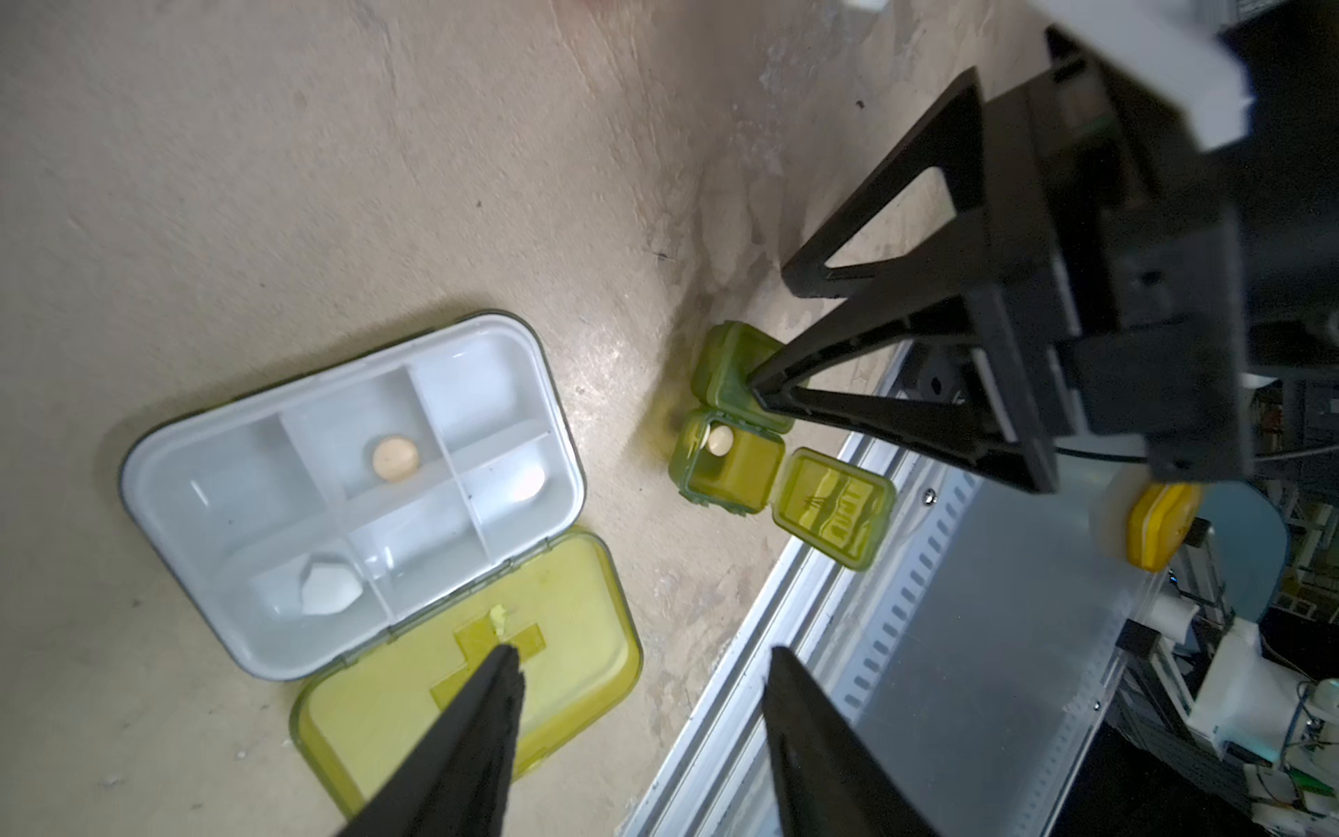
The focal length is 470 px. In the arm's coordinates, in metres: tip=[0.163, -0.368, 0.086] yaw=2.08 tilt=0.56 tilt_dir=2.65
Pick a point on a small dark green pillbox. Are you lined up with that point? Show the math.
Small dark green pillbox: at (730, 427)
Going straight down, the gripper lands at: (555, 540)
Gap right in the picture ~ 0.061 m
Gap up in the picture ~ 0.030 m
Picture right, in the arm's axes = (cos(yaw), sin(yaw)) = (cos(2.08), sin(2.08)) = (-0.487, 0.873)
Picture up, in the arm's axes = (-sin(yaw), cos(yaw)) = (-0.873, -0.487)
Move = gap right * picture right + gap up * picture up = 0.061 * (-0.487, 0.873) + 0.030 * (-0.873, -0.487) = (-0.056, 0.039) m
Target = tip + move = (0.163, -0.368) + (-0.056, 0.039) = (0.107, -0.329) m
Length of the move = sqrt((-0.056)**2 + 0.039**2) = 0.068 m
Lined up (within 0.02 m)? 0.068 >= 0.02, so no
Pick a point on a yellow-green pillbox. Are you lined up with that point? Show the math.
Yellow-green pillbox: at (353, 500)
Going straight down, the gripper lands at: (555, 540)
Gap right in the picture ~ -0.053 m
Gap up in the picture ~ 0.022 m
Picture right, in the arm's axes = (cos(yaw), sin(yaw)) = (cos(2.08), sin(2.08)) = (-0.487, 0.873)
Picture up, in the arm's axes = (-sin(yaw), cos(yaw)) = (-0.873, -0.487)
Move = gap right * picture right + gap up * picture up = -0.053 * (-0.487, 0.873) + 0.022 * (-0.873, -0.487) = (0.007, -0.057) m
Target = tip + move = (0.163, -0.368) + (0.007, -0.057) = (0.170, -0.425) m
Length of the move = sqrt(0.007**2 + (-0.057)**2) = 0.057 m
Lined up (within 0.02 m)? 0.057 >= 0.02, so no
